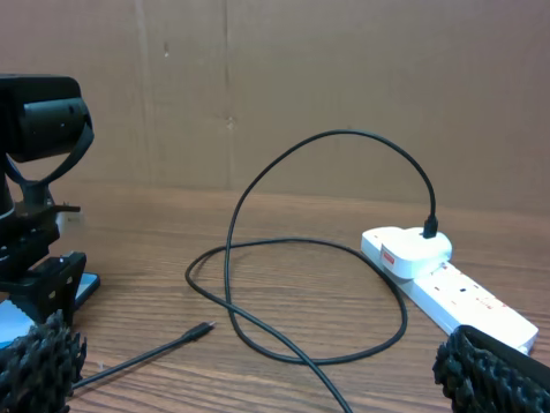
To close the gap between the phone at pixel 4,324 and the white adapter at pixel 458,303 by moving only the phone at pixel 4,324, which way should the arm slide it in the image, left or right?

right

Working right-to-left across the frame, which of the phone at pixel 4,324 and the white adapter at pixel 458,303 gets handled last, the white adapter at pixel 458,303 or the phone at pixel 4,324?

the phone

